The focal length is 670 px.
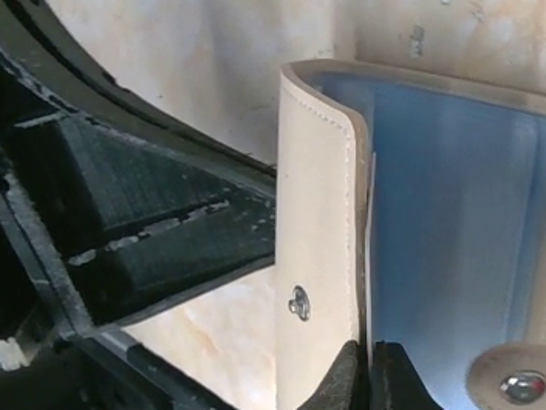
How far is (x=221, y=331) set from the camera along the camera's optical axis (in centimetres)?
29.8

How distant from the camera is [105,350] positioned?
40.1cm

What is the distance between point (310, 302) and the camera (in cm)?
17.0

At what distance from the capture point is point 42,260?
19.5 cm

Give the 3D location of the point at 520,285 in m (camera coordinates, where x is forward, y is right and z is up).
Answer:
(0.161, 0.063, -0.020)

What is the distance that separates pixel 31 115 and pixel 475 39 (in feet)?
0.382

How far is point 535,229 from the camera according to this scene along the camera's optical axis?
155 mm

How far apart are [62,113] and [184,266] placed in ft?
0.178

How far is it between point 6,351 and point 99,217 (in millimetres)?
44

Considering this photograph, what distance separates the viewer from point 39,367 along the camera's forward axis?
0.405 metres

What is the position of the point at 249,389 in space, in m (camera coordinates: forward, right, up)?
(0.292, -0.009, -0.080)

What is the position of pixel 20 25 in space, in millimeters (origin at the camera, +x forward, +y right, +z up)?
(194, -64, 46)

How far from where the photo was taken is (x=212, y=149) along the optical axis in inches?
8.08

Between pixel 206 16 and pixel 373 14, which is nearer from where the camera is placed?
pixel 373 14

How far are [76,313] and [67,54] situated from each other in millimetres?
73

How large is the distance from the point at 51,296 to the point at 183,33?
0.118 metres

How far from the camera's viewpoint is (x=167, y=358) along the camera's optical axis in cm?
34.9

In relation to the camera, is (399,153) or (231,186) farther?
(231,186)

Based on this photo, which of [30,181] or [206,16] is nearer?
[30,181]

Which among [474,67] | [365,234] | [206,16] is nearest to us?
[365,234]

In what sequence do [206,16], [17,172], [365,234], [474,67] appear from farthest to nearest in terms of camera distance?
[206,16]
[17,172]
[474,67]
[365,234]

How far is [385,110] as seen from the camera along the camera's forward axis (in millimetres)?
176

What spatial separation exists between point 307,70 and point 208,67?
79 mm
